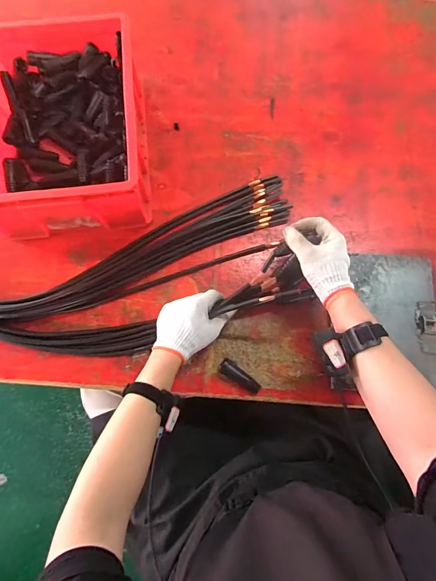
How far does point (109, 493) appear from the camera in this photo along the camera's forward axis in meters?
0.394

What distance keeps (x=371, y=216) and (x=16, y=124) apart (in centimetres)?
76.0

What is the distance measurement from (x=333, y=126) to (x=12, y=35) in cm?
68.0

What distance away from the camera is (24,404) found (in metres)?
1.341

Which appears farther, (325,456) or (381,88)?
(381,88)

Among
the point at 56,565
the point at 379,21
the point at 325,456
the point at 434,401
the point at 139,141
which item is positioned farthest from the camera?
the point at 379,21

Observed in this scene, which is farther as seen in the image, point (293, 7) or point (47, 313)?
point (293, 7)

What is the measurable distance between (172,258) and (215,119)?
366 millimetres

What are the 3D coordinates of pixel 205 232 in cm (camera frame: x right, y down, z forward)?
(-2.5, -12.0, 68.1)

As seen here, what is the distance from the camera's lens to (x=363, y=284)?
624mm

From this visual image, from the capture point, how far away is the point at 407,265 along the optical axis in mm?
632

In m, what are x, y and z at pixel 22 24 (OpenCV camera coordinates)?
(-0.378, -0.517, 0.643)

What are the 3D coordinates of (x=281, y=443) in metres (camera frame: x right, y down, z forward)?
(0.117, 0.281, 0.607)

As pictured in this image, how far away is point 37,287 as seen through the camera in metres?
0.646

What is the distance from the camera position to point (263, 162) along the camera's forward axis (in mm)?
709

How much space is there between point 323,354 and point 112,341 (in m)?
0.378

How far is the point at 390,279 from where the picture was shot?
24.59 inches

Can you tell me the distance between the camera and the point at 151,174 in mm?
700

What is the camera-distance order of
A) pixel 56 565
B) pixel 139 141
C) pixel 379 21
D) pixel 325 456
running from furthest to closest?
pixel 379 21 > pixel 139 141 > pixel 325 456 > pixel 56 565

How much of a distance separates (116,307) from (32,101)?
474mm

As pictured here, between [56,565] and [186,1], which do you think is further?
[186,1]

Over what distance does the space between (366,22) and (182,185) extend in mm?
671

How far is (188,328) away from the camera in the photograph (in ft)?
1.758
